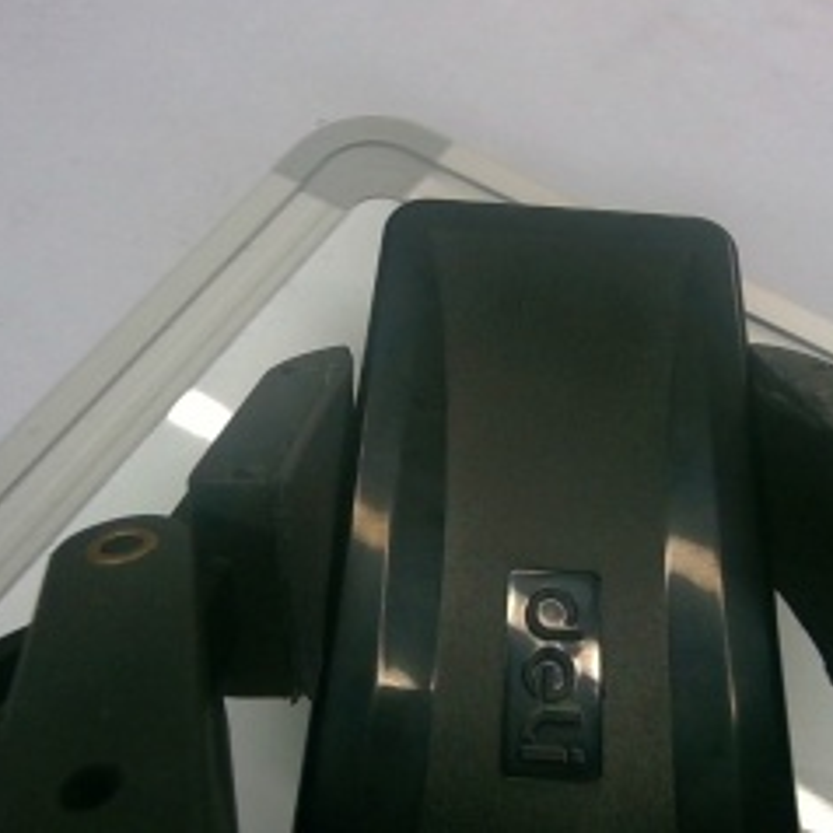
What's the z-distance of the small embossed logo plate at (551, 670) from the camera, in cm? ~7.4 cm
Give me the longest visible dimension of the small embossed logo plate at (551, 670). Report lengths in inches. ~0.8 in
